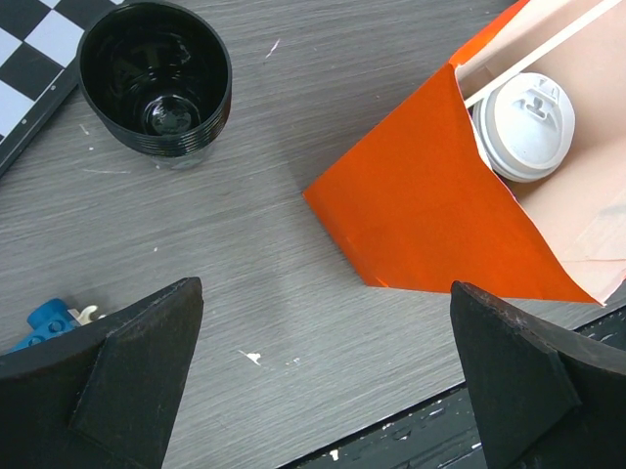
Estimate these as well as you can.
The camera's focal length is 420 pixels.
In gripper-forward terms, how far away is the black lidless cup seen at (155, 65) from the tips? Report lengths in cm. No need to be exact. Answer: 21 centimeters along the approach axis.
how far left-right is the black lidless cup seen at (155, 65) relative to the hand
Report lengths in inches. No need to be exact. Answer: I'd say 5 inches to the left.
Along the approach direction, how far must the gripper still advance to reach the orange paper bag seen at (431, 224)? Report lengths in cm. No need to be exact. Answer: I'd say 7 centimeters.
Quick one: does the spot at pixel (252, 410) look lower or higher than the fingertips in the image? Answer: In the image, the spot at pixel (252, 410) appears lower than the fingertips.
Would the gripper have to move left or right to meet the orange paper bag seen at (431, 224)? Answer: right
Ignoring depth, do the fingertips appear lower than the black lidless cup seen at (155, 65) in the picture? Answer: Yes.
